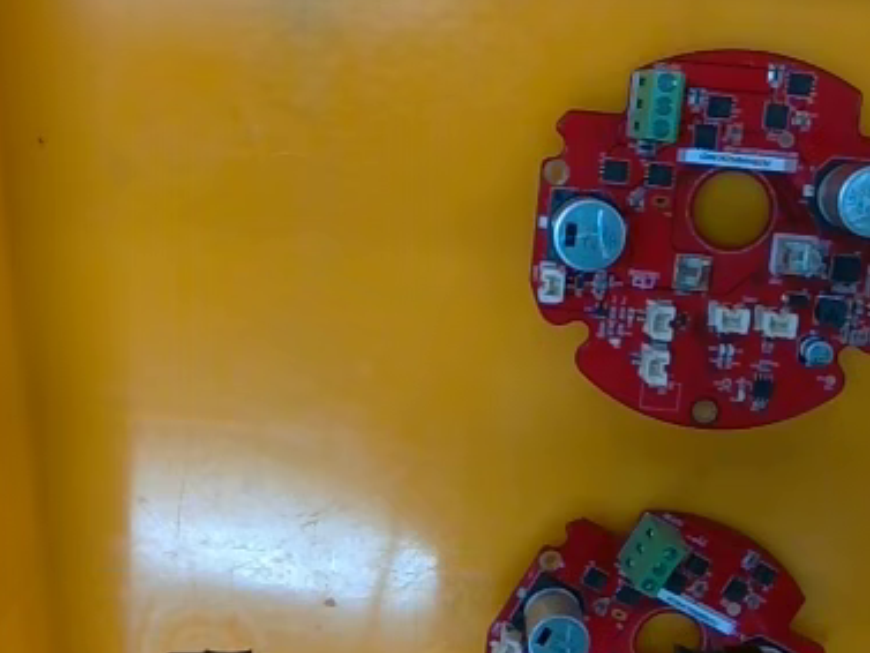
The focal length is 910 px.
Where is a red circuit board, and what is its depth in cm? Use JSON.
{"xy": [866, 296], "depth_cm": 21.7}
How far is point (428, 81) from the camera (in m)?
0.218
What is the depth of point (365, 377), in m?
0.242
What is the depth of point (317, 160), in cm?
22.6
